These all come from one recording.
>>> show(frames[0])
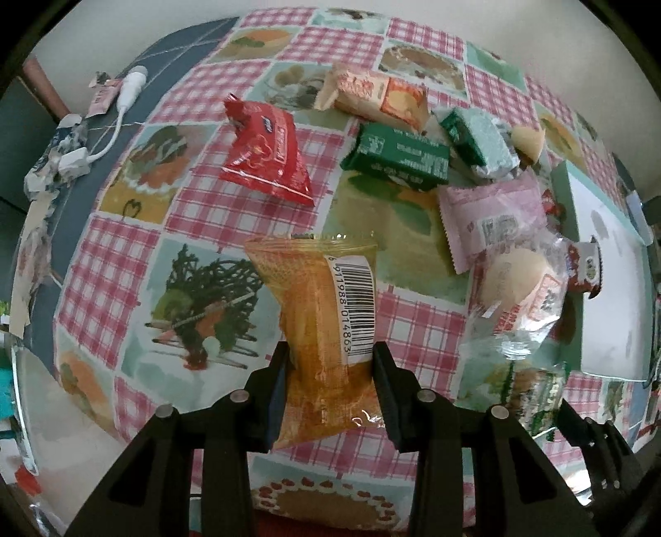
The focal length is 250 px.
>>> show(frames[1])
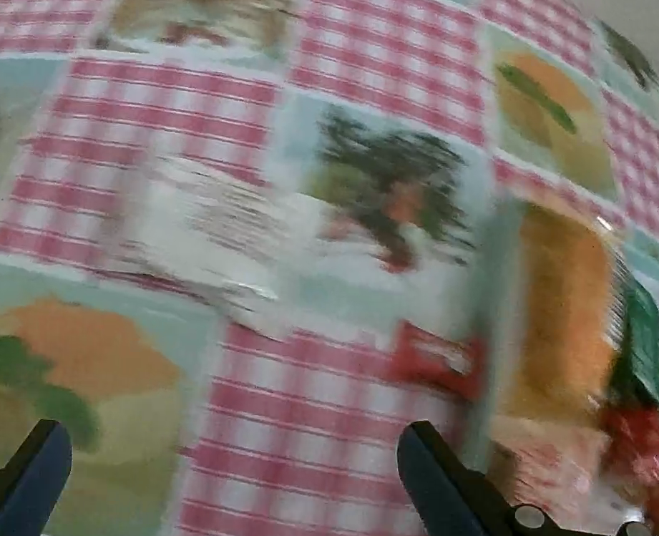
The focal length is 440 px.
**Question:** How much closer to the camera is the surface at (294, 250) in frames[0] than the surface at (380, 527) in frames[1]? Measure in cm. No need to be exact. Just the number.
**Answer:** 5

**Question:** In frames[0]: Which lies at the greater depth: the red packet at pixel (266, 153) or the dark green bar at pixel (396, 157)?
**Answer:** dark green bar

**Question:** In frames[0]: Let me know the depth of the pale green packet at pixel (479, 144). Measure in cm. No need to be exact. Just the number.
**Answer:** 15

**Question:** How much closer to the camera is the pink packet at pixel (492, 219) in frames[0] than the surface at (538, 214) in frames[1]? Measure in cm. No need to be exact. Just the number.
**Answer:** 6

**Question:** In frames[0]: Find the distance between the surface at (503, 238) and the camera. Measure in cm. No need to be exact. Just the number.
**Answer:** 14

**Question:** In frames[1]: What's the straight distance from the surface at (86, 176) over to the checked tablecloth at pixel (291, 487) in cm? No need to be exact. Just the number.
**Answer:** 17

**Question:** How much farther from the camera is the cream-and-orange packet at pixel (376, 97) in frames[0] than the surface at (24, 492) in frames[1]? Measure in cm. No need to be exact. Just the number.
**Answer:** 10

